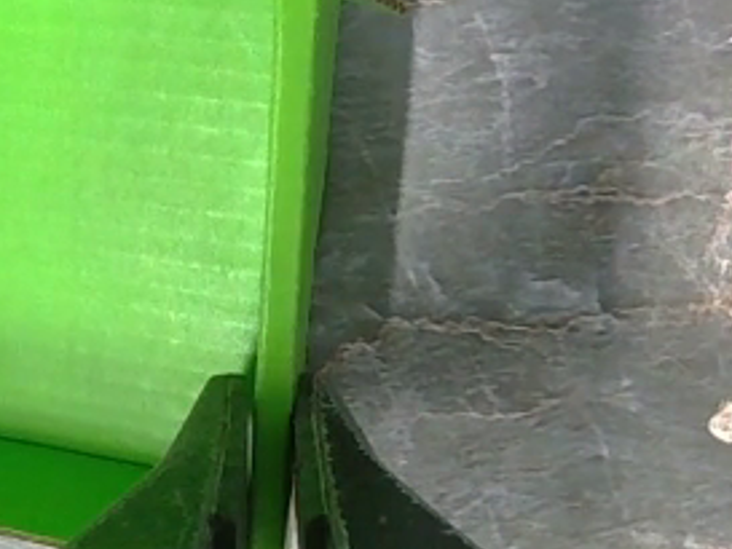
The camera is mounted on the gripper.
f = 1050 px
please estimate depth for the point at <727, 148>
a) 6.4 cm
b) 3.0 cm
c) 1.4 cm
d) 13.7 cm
d)
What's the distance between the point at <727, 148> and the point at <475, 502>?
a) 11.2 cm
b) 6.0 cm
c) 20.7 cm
b)
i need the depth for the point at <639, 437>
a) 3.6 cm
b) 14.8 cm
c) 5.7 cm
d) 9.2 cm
b)
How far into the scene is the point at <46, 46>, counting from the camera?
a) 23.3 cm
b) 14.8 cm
b)
